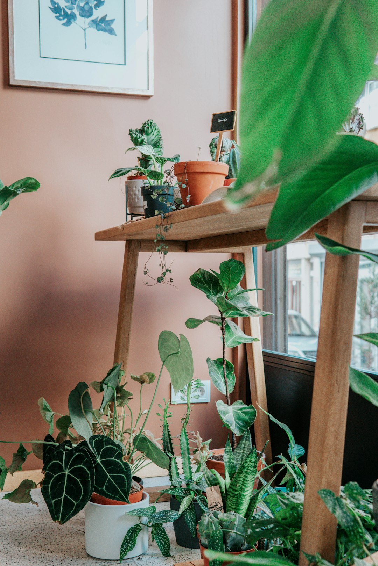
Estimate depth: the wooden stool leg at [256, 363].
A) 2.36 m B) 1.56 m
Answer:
A
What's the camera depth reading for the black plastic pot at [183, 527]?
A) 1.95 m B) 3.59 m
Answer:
A
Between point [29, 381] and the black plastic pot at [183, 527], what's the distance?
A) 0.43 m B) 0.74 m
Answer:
B
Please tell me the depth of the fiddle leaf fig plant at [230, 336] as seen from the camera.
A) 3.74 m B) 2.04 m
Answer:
B
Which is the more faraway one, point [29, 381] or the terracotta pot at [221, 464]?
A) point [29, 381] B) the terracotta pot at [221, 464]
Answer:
A
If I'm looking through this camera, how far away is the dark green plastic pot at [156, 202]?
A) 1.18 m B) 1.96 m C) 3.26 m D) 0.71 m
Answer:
B
